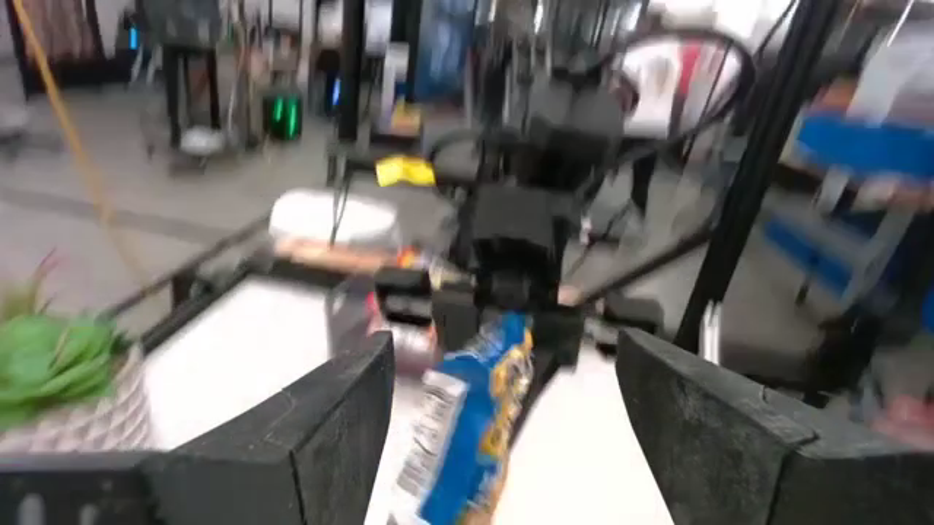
Input: Which way is the green plant at column 53, row 358 from the fingertips, left or right, and how far?
Output: 31.0 cm to the left
Input: How far vertically does the green plant at column 53, row 358 sit from the gripper's forward line, in the gripper's own frame?
Output: 12.1 cm down
Input: Current distance from fingertips to the patterned white pot at column 73, row 423?
Output: 38.8 cm
Input: Going 9 cm along the direction the fingers point: short of the green plant at column 53, row 358 still? Yes or no?
Output: yes
